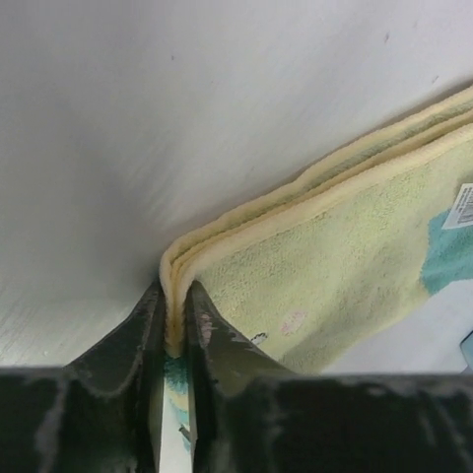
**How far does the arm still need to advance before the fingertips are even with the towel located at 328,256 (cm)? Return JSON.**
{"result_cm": 2.7}

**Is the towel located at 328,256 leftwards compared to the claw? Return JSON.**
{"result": false}

